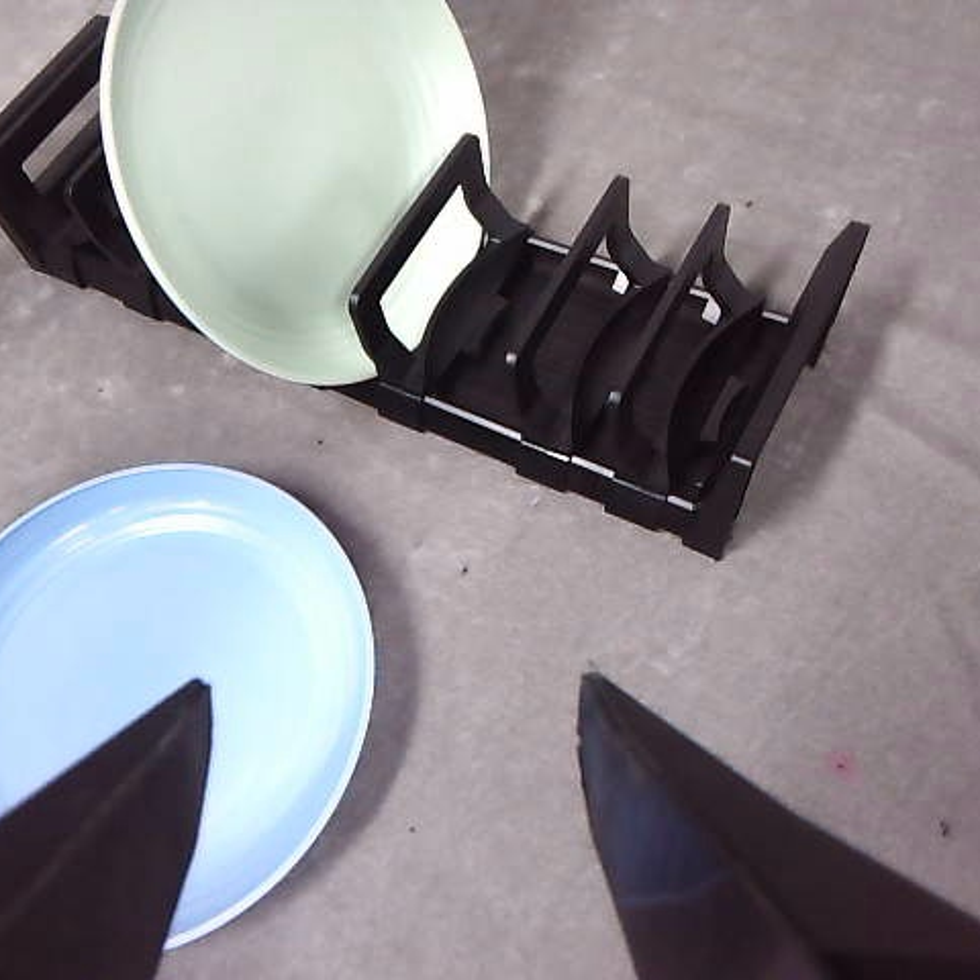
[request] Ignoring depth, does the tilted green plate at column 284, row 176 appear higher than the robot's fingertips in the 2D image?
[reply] Yes.
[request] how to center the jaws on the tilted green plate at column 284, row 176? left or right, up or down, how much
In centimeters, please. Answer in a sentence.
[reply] I'd say 4.6 centimeters to the left and 5.3 centimeters up.
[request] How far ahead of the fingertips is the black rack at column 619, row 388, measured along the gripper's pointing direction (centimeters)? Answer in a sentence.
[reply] That'd be 22.3 centimeters.
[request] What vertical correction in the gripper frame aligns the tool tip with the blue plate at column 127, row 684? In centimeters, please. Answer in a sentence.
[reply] The up/down offset of the blue plate at column 127, row 684 from the tool axis, in gripper coordinates, is 14.7 centimeters down.
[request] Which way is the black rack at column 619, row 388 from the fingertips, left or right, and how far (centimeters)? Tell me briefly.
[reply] 8.3 centimeters to the right or so.
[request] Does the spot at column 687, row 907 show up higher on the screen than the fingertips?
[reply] No.
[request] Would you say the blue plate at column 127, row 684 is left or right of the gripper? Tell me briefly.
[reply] Left, as far as I can tell.
